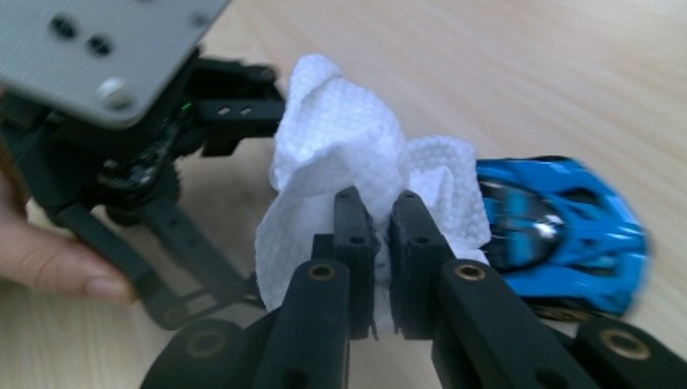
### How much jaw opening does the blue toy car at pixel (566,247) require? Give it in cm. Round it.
6

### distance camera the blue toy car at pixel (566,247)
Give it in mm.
136

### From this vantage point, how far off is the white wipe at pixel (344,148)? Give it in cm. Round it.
9

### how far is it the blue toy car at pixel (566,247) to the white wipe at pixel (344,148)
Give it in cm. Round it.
10

